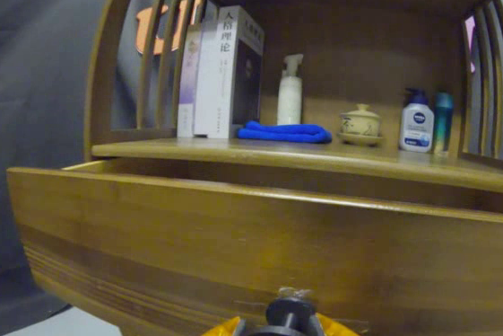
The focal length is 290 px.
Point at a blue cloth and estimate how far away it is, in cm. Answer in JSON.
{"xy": [256, 132], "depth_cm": 43.3}
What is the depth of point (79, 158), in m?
0.939
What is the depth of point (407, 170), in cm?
22.1
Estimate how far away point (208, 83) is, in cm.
41.4
